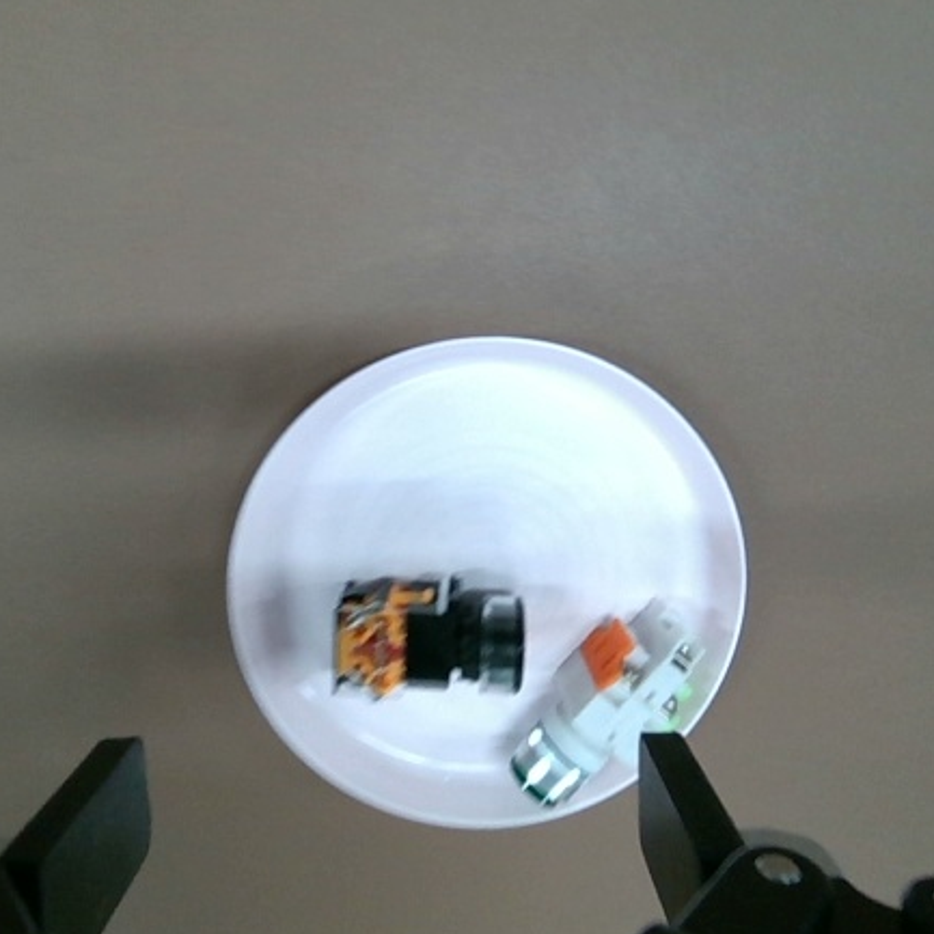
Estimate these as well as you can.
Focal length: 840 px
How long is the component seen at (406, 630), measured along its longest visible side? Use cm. About 6.5 cm.
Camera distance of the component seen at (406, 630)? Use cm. I'd estimate 28.9 cm.
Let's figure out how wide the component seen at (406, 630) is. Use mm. 37 mm wide.
